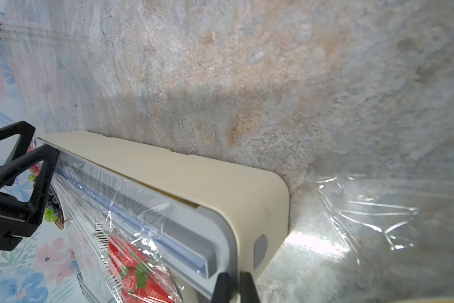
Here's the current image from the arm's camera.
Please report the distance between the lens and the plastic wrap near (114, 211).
about 14.7 centimetres
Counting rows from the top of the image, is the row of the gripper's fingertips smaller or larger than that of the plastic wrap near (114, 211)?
larger
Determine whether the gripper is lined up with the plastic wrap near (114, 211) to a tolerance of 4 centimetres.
nope
